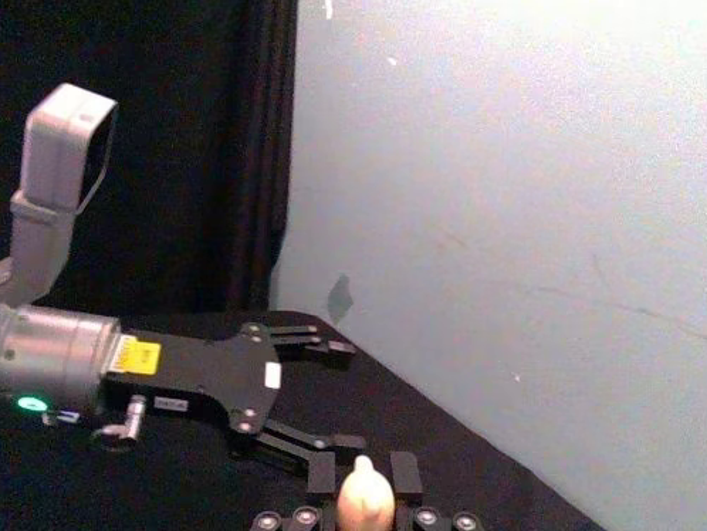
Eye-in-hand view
<question>Checking: how far is the spot at pixel (206,530) from my camera right now?</question>
<answer>375 millimetres</answer>
<question>What distance separates the spot at pixel (134,335) from the camera?</question>
<answer>323 millimetres</answer>
<question>Looking at this photo, what's the depth of the spot at pixel (523,304)?</question>
<answer>528 millimetres</answer>
<question>How much distance lies between the spot at pixel (233,348) and the spot at pixel (433,278), point to point?</question>
<answer>344 millimetres</answer>
<question>How far away does the spot at pixel (652,263) sit from the point where this was shot?</question>
<answer>424 millimetres</answer>
<question>Who's farther from the camera here, the spot at pixel (233,348) or the spot at pixel (533,331)?</question>
<answer>the spot at pixel (533,331)</answer>
<question>Between the spot at pixel (533,331) and the spot at pixel (134,335), what's the distance?</question>
<answer>354 millimetres</answer>
